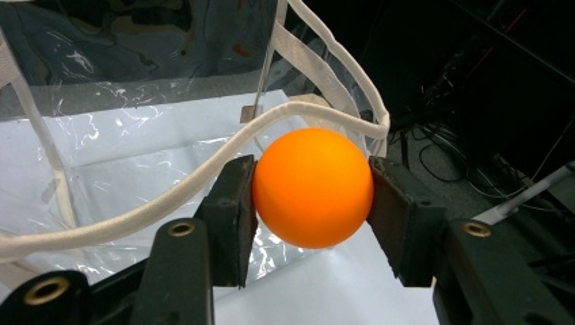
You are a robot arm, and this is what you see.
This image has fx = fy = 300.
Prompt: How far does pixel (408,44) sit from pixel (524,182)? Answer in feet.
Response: About 3.2 ft, straight-line.

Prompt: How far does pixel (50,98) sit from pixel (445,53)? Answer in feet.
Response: About 5.1 ft, straight-line.

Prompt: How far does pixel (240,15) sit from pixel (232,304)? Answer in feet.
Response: About 0.9 ft, straight-line.

